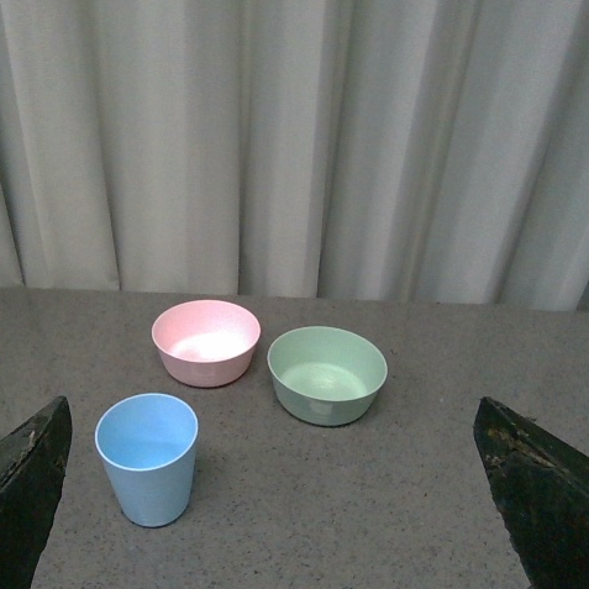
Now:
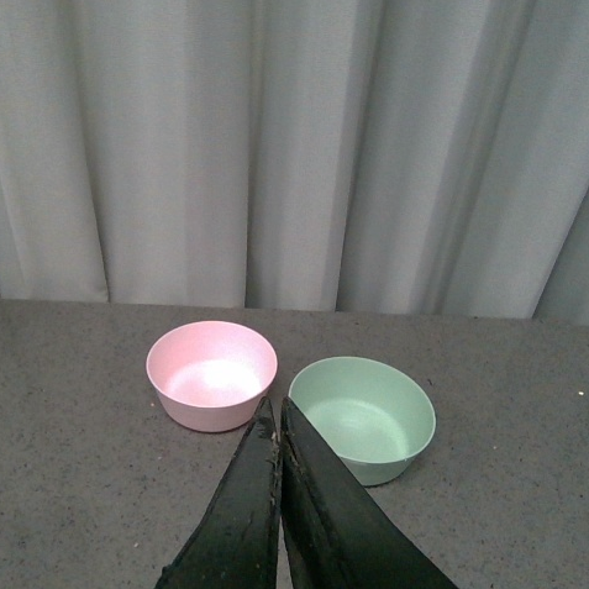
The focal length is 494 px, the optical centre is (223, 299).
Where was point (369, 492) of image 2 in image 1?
[333, 430]
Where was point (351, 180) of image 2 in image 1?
[325, 183]
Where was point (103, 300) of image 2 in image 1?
[115, 289]
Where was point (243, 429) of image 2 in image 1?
[231, 385]
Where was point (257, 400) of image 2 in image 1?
[244, 362]
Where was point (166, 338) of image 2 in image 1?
[168, 313]
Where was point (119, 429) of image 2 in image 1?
[128, 385]
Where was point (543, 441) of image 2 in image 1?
[483, 395]
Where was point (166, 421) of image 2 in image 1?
[167, 380]
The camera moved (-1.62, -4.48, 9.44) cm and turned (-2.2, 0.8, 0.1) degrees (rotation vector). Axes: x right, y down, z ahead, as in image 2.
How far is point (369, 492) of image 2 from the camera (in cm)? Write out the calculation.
Same point in image 1: (333, 430)
Lens distortion: small
Corrected for the turn = (333, 430) rotated by (2.2, -0.8, -0.1) degrees = (325, 409)
Parallax in y = 409 - 492 = -83 px
Pixels from centre = 409 - 299 = 110 px
Depth = (focal length * move down - pixels from centre * move ahead) / parallax = (494 * (-4.48) - 110 * 9.44) / (-83) = (-2213.12 - 1038.4) / (-83) = -3251.52 / (-83) = 39.2 cm
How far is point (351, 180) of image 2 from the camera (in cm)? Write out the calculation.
Same point in image 1: (325, 183)
Lens distortion: small
Corrected for the turn = (325, 183) rotated by (2.2, -0.8, -0.1) degrees = (319, 163)
Parallax in x = 319 - 351 = -32 px
Pixels from centre = 319 - 223 = 96 px
Depth = (focal length * move right - pixels from centre * move ahead) / parallax = (494 * (-1.62) - 96 * 9.44) / (-32) = (-800.28 - 906.24) / (-32) = -1706.52 / (-32) = 53.3 cm
